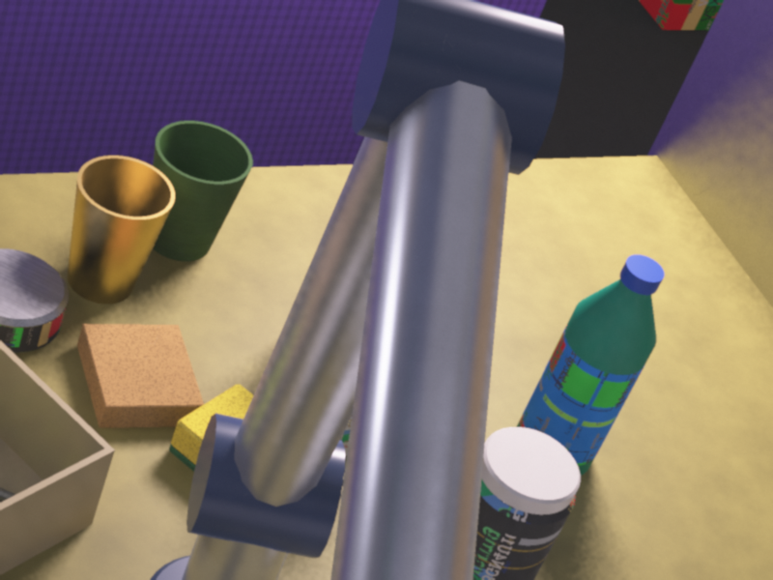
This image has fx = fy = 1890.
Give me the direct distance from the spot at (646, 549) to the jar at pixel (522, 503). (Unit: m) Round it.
Just about 0.2 meters.
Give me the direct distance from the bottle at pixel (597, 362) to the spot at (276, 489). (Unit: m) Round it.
Just about 0.4 meters.
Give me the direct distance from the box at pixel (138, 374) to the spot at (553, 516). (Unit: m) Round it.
Just about 0.3 meters.
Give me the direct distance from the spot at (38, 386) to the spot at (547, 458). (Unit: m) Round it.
Just about 0.4 meters.
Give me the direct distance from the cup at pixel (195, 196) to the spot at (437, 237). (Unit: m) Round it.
Just about 0.7 meters.
